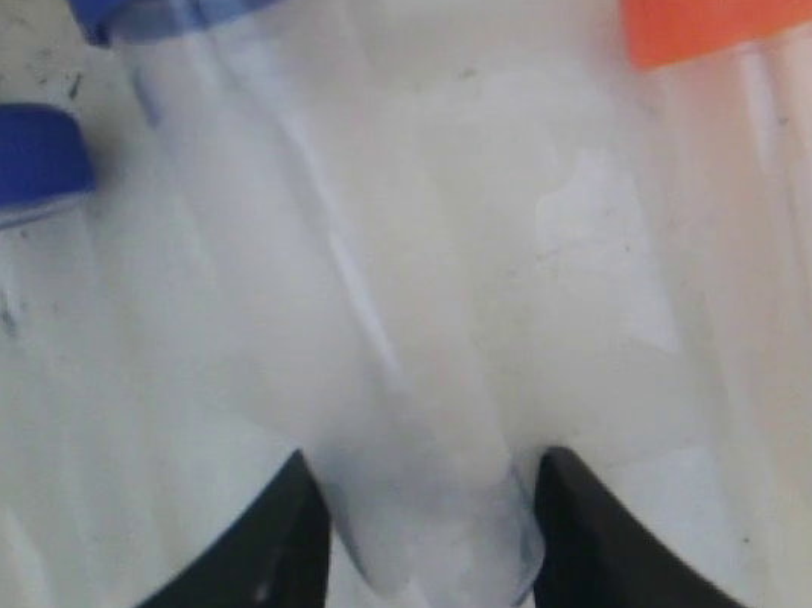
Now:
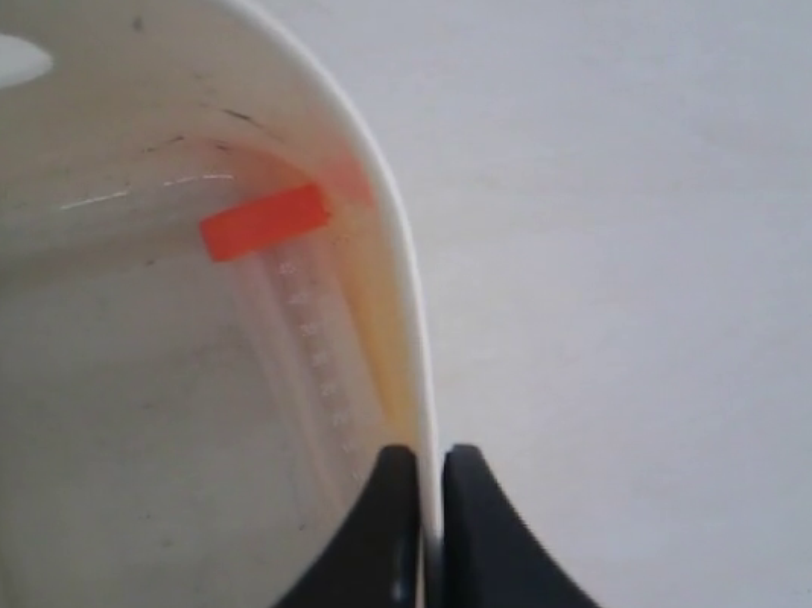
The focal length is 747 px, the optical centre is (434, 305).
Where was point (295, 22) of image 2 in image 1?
out of view
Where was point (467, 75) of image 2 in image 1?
out of view
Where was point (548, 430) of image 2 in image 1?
out of view
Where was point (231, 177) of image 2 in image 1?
out of view
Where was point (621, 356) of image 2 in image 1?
out of view
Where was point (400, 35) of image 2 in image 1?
out of view
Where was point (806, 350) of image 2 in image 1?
out of view
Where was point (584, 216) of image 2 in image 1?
out of view
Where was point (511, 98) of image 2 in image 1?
out of view
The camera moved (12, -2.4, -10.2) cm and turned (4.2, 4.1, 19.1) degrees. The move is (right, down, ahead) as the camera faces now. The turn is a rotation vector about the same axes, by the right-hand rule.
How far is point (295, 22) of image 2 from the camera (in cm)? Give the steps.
Same point in image 1: out of view, so can't triangulate
Depth ≈ 21.7 cm
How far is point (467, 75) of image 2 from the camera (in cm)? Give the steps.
Same point in image 1: out of view, so can't triangulate
Depth ≈ 22.2 cm
